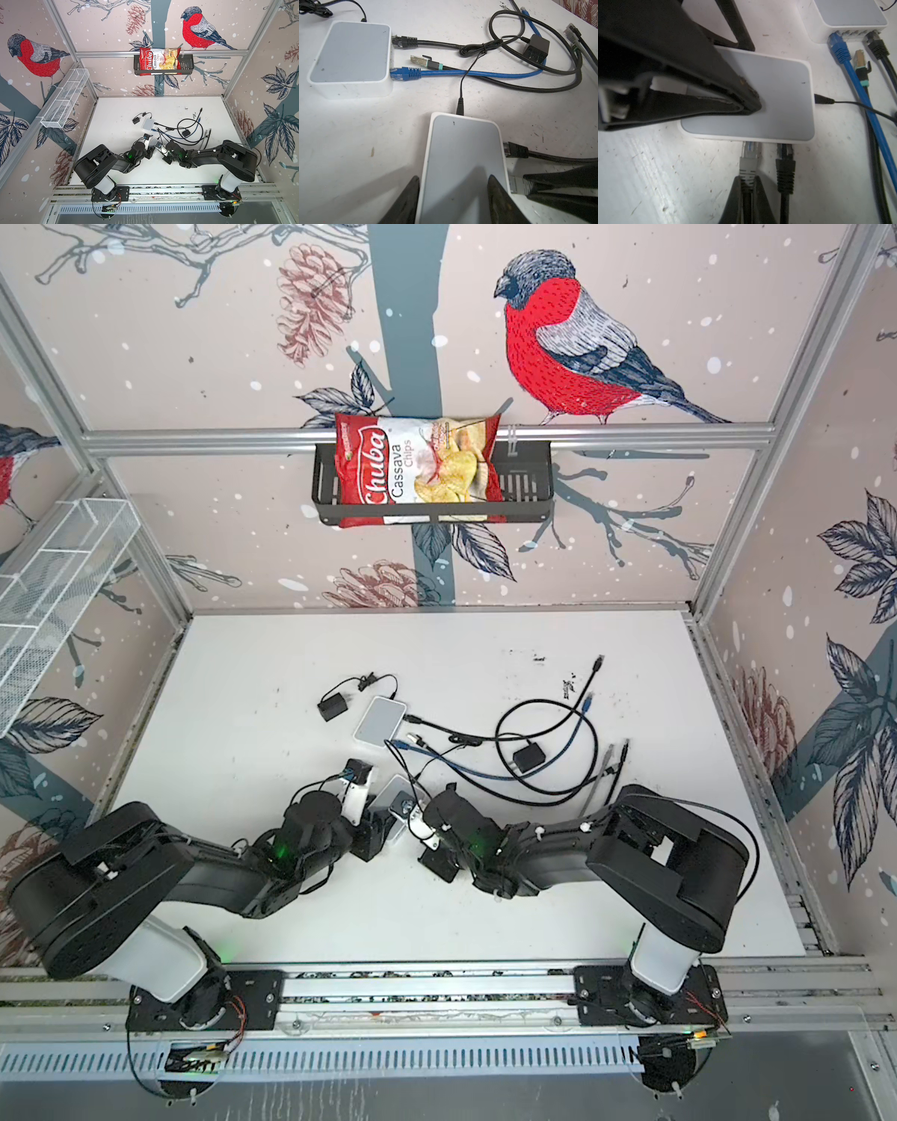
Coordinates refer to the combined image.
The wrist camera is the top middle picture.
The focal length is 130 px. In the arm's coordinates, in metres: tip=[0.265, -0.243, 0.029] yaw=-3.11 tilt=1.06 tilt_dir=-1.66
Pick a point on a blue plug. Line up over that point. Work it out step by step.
Blue plug: pixel (406, 74)
Spot straight below the gripper: (452, 181)
Error right in the image ≈ -0.053 m
Error up in the image ≈ 0.104 m
Image right, in the arm's axes = (cos(yaw), sin(yaw)) = (cos(-3.11), sin(-3.11)) = (-1.000, -0.032)
Image up, in the arm's axes = (-sin(yaw), cos(yaw)) = (0.032, -1.000)
Move = error right · image right + error up · image up = -0.053 · (-1.000, -0.032) + 0.104 · (0.032, -1.000) = (0.056, -0.102) m
Goal = tip + move = (0.265, -0.243) + (0.056, -0.102) = (0.321, -0.345) m
Distance to move = √(0.056² + (-0.102)²) = 0.116 m
Lined up before the move (within 0.02 m)? 0.116 ≥ 0.02, so no
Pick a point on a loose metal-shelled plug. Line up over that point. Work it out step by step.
Loose metal-shelled plug: pixel (418, 60)
Spot straight below the gripper: (452, 181)
Error right in the image ≈ -0.042 m
Error up in the image ≈ 0.131 m
Image right, in the arm's axes = (cos(yaw), sin(yaw)) = (cos(-3.11), sin(-3.11)) = (-1.000, -0.032)
Image up, in the arm's axes = (-sin(yaw), cos(yaw)) = (0.032, -1.000)
Move = error right · image right + error up · image up = -0.042 · (-1.000, -0.032) + 0.131 · (0.032, -1.000) = (0.046, -0.130) m
Goal = tip + move = (0.265, -0.243) + (0.046, -0.130) = (0.311, -0.373) m
Distance to move = √(0.046² + (-0.130)²) = 0.138 m
Lined up before the move (within 0.02 m)? 0.138 ≥ 0.02, so no
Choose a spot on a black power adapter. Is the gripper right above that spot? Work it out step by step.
Black power adapter: pixel (536, 50)
Spot straight below the gripper: (452, 181)
Error right in the image ≈ 0.153 m
Error up in the image ≈ 0.191 m
Image right, in the arm's axes = (cos(yaw), sin(yaw)) = (cos(-3.11), sin(-3.11)) = (-1.000, -0.032)
Image up, in the arm's axes = (-sin(yaw), cos(yaw)) = (0.032, -1.000)
Move = error right · image right + error up · image up = 0.153 · (-1.000, -0.032) + 0.191 · (0.032, -1.000) = (-0.147, -0.196) m
Goal = tip + move = (0.265, -0.243) + (-0.147, -0.196) = (0.118, -0.439) m
Distance to move = √((-0.147)² + (-0.196)²) = 0.245 m
Lined up (within 0.02 m)? 0.245 ≥ 0.02, so no
